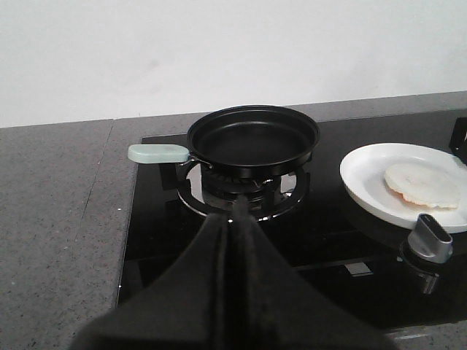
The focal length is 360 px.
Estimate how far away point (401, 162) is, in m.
0.52
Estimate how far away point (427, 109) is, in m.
0.72
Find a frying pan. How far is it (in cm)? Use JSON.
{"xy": [245, 141], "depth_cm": 49.4}
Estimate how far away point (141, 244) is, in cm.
40.4
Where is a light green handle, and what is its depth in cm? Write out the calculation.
Pixel: (140, 153)
Endpoints: (128, 154), (189, 154)
Span in pixels = 189 − 128 = 61 px
Physical span ≈ 6.3 cm
Depth = focal length × physical span ÷ span in pixels = 360 × 6.3 ÷ 61 = 37.2 cm
